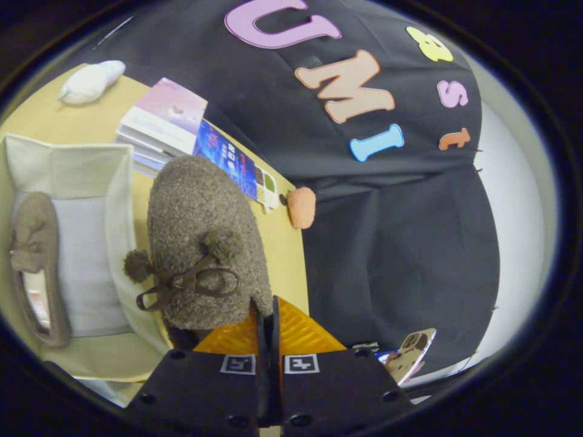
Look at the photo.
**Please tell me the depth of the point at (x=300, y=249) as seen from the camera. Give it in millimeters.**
805 millimetres

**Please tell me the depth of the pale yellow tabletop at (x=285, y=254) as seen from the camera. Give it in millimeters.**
681 millimetres

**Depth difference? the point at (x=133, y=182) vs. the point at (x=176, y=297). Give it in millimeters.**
197 millimetres

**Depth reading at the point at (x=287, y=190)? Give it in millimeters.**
920 millimetres

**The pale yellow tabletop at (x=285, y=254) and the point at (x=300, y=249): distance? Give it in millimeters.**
139 millimetres

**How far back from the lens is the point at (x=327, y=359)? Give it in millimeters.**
61 millimetres

